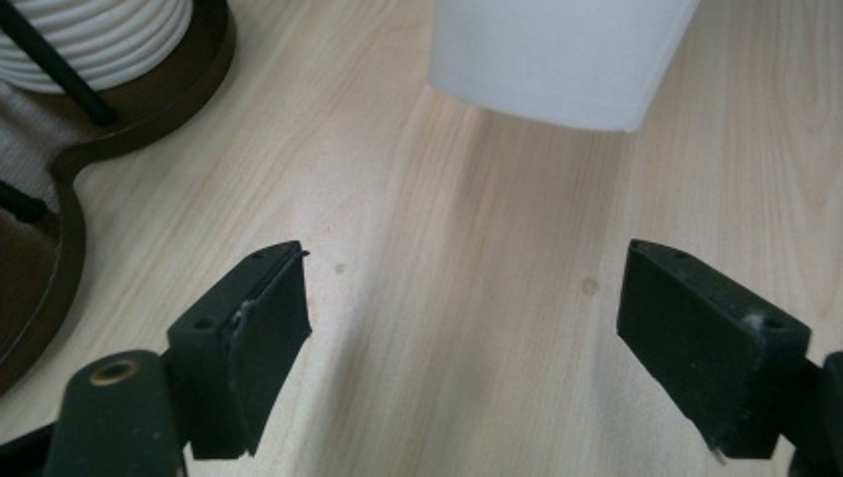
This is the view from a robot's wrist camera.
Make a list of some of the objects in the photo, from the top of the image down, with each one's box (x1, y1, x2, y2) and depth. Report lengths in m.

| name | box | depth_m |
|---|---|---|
| white coiled cable | [0, 0, 193, 93] | 0.137 |
| white cup | [429, 0, 698, 131] | 0.084 |
| dark brown wooden tray | [0, 0, 237, 394] | 0.141 |

